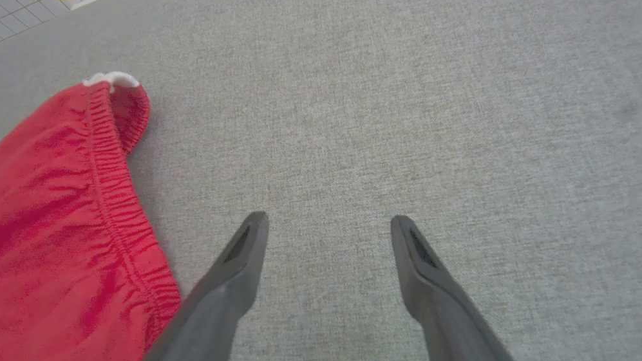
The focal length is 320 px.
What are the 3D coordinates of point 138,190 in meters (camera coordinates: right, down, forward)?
(-0.101, 0.005, 0.173)

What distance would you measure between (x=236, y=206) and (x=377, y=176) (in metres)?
0.070

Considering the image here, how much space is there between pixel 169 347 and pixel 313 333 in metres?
0.077

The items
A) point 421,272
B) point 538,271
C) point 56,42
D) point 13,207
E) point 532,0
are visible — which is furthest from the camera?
point 56,42

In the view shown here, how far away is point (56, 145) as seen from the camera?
157mm

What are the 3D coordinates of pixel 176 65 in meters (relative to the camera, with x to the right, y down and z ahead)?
(-0.096, -0.076, 0.212)

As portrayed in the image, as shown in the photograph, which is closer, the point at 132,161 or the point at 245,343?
the point at 245,343

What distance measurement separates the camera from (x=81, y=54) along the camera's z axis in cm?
25.2

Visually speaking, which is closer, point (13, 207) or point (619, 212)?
point (619, 212)

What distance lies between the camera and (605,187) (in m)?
0.125

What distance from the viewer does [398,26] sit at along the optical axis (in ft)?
0.596

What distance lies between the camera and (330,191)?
14.7 centimetres

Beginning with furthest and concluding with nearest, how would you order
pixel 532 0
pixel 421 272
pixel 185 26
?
pixel 185 26 → pixel 532 0 → pixel 421 272

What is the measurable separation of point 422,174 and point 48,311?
176 millimetres

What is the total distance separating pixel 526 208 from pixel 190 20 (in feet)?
0.796

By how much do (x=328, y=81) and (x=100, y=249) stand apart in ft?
0.463

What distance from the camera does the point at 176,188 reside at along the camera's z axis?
168 millimetres

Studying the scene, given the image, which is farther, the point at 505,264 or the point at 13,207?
the point at 13,207

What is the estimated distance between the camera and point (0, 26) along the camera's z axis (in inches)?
31.44

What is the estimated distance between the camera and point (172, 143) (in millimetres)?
182

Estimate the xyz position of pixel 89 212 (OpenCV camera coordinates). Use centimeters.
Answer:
(-11.1, 1.5, 14.9)

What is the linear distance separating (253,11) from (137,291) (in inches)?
7.39

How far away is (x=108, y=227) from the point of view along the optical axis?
149mm
